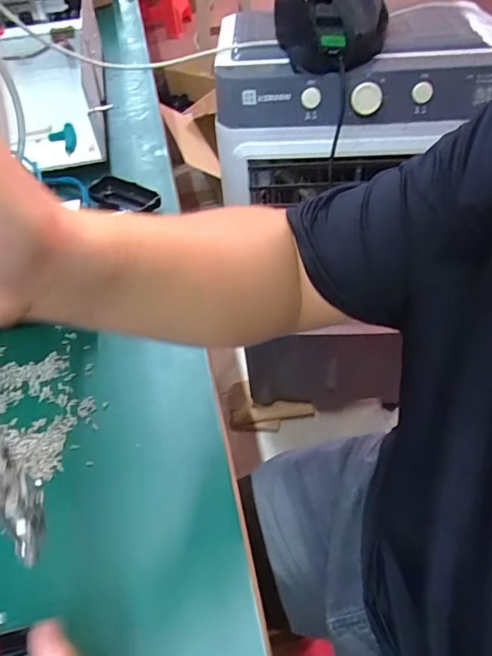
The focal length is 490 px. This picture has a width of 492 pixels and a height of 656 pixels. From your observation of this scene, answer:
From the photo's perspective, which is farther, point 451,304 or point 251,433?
point 251,433

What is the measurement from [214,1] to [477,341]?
2.522m

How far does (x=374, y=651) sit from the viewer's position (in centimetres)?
45.3

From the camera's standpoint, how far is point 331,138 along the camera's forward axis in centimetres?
67.9

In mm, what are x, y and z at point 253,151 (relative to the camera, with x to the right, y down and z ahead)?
(11, -254, 699)

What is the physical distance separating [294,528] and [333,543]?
43 mm

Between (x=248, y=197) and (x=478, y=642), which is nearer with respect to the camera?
(x=478, y=642)

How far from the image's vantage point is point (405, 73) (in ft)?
2.071

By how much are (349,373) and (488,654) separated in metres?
0.809

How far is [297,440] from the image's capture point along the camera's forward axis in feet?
4.095

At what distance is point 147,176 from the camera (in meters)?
0.762

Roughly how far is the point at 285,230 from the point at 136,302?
0.151 meters

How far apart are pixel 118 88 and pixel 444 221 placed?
83.4cm

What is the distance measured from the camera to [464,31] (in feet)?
2.215

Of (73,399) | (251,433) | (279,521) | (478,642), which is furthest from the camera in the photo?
(251,433)

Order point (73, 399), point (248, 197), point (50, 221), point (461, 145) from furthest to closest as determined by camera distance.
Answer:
point (248, 197) > point (73, 399) > point (461, 145) > point (50, 221)

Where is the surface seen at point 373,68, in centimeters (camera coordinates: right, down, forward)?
(17.1, -34.7, 64.8)

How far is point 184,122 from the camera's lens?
176.9 cm

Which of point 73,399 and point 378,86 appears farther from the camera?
point 378,86

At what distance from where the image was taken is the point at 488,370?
0.304 meters

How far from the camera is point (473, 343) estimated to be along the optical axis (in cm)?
30.6

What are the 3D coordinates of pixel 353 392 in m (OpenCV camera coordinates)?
(0.257, 0.154, 1.182)

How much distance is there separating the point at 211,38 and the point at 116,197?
2137mm
